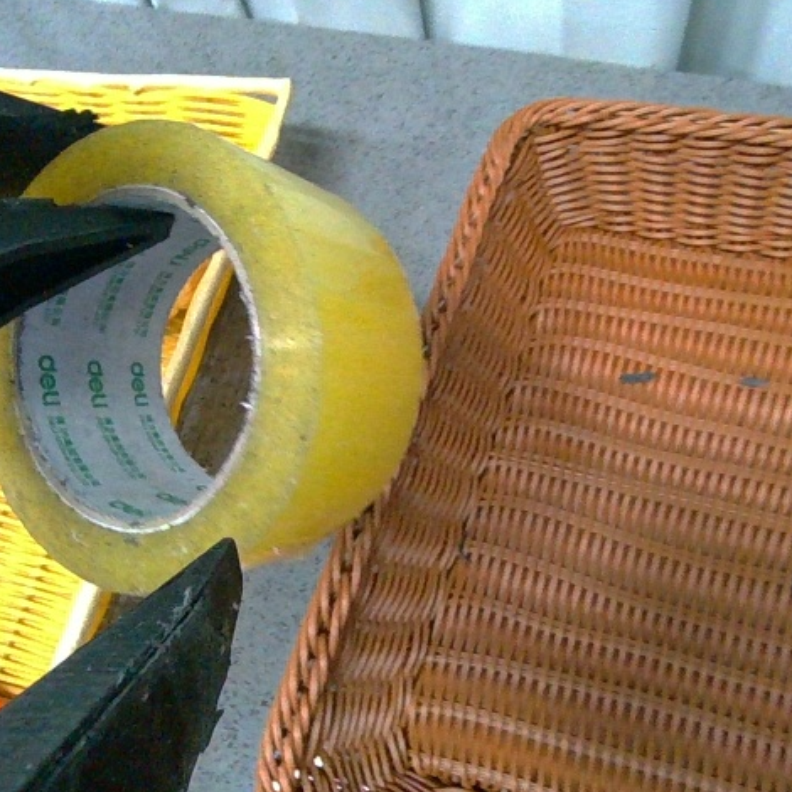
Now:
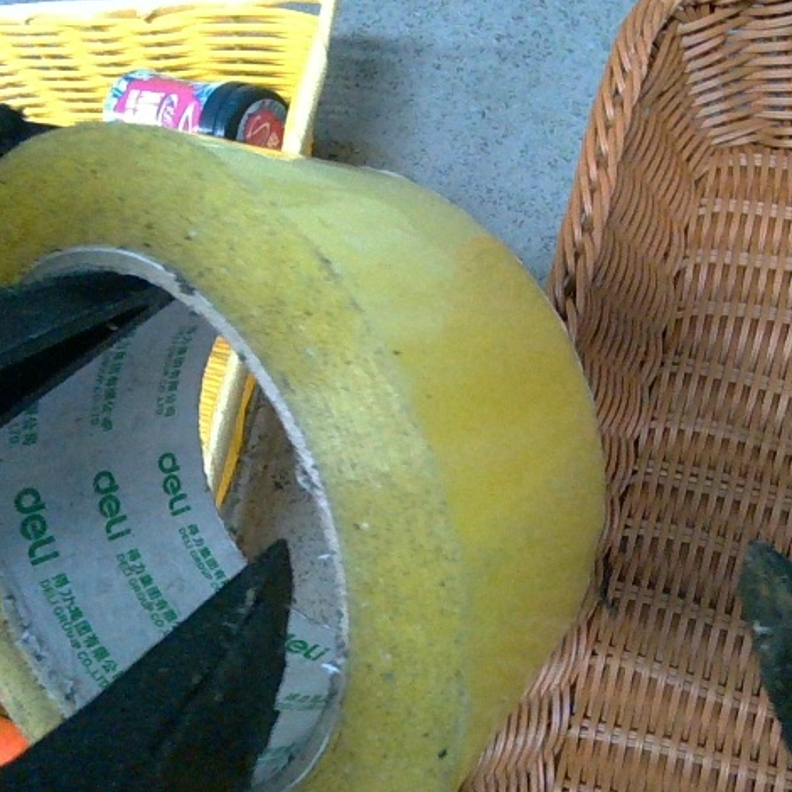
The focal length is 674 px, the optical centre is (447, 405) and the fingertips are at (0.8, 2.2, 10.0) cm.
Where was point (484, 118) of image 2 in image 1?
[398, 195]
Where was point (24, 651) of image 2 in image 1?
[33, 454]
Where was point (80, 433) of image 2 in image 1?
[85, 329]
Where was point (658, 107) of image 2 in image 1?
[519, 191]
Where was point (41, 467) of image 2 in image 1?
[58, 344]
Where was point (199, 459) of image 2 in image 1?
[158, 373]
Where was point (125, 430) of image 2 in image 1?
[113, 337]
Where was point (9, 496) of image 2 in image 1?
[36, 356]
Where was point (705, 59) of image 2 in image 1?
[554, 162]
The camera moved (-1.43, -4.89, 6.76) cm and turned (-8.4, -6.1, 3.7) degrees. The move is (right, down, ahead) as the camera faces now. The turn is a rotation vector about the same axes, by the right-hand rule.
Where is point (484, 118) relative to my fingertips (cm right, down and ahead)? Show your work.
Same point in image 1: (398, 195)
Lens distortion: small
With the camera's turn undone = (398, 195) rotated by (8.4, 6.1, -3.7) degrees = (452, 83)
Shift in y = 83 - 118 = -35 px
Pixels from centre = 83 - 405 = -322 px
Depth = (focal length * move down - pixels from centre * move ahead) / shift = (674 * (-4.89) - (-322) * 6.76) / (-35) = (-3295.86 - (-2176.72)) / (-35) = -1119.14 / (-35) = 32.0 cm
Right of the camera = (x - centre x) * depth / focal length = (484 - 447) * 32.0 / 674 = 1.8 cm
Down from the camera = (y - centre y) * depth / focal length = (118 - 405) * 32.0 / 674 = -13.6 cm
From the fingertips = (right, down, depth) - fingertips = (1.8, -13.6, 32.0) - (0.8, 2.2, 10.0) = (1.0, -15.8, 22.0) cm
Would closing now pinch that exact spot? no
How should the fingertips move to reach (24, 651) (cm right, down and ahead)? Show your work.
Same point in image 1: (33, 454)
Lens distortion: small
With the camera's turn undone = (33, 454) rotated by (8.4, 6.1, -3.7) degrees = (128, 378)
Shift in y = 378 - 651 = -273 px
Pixels from centre = 378 - 405 = -27 px
Depth = (focal length * move down - pixels from centre * move ahead) / shift = (674 * (-4.89) - (-27) * 6.76) / (-273) = (-3295.86 - (-182.52)) / (-273) = -3113.34 / (-273) = 11.4 cm
Right of the camera ≈ -7.3 cm
Down from the camera ≈ 4.2 cm
From the fingertips = (right, down, depth) - fingertips = (-7.3, 4.2, 11.4) - (0.8, 2.2, 10.0) = (-8.1, 2.0, 1.4) cm
Would closing now pinch that exact spot? no
